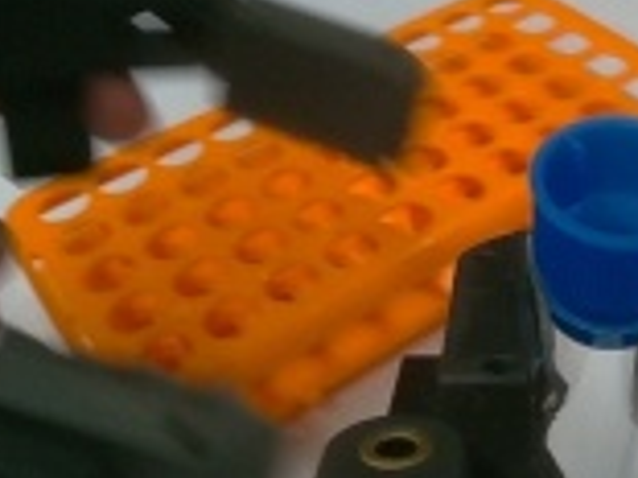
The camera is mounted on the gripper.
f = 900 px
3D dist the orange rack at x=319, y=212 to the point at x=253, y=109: 0.144 metres
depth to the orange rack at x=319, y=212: 0.322 metres
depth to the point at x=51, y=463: 0.114 metres
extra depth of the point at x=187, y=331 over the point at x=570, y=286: 0.220 metres
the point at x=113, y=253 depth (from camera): 0.322 metres
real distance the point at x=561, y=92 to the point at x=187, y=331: 0.173 metres
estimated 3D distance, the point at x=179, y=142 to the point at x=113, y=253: 0.061 metres
